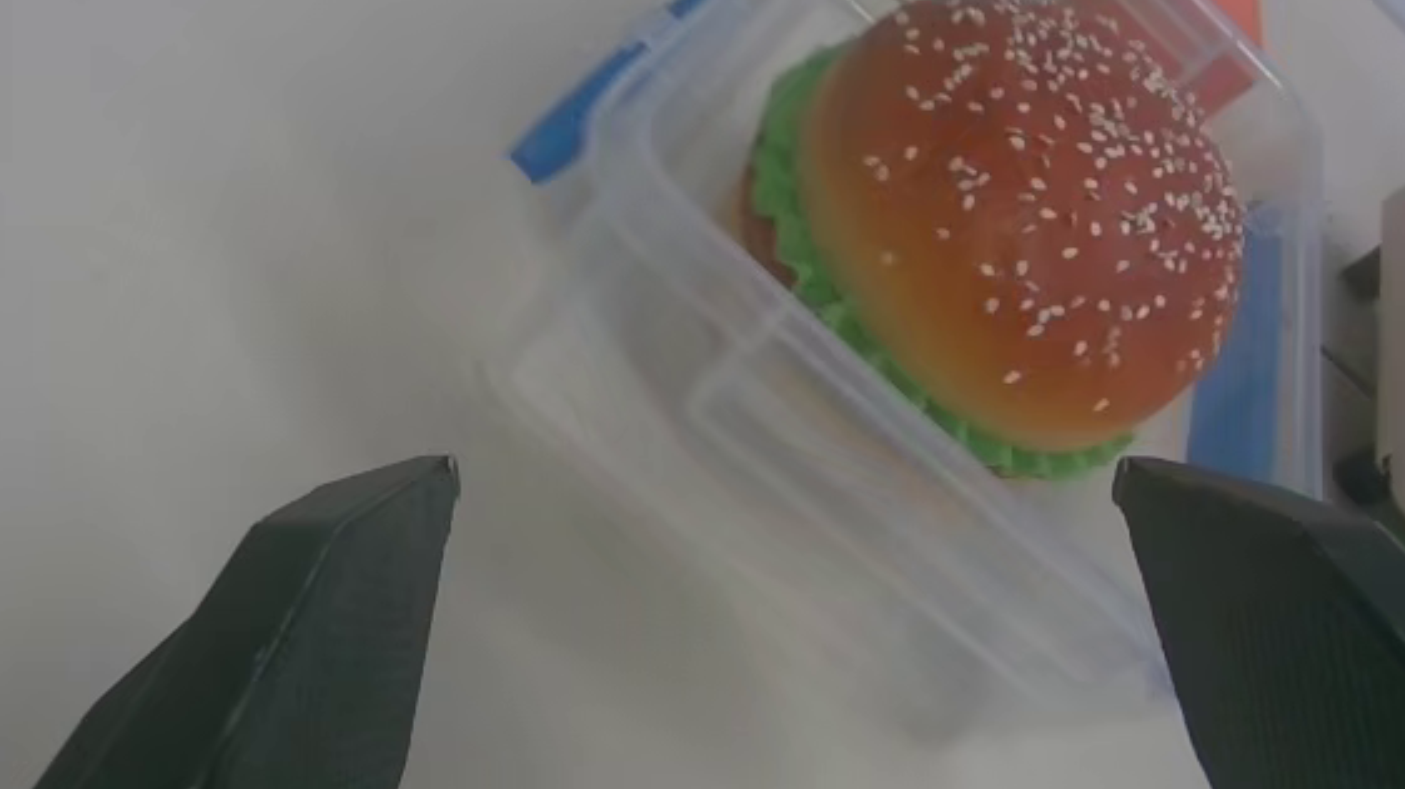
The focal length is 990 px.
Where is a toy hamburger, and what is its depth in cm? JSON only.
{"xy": [990, 189], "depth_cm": 17.3}
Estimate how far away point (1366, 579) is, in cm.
6.8
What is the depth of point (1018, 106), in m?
0.18
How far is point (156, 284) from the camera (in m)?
0.15
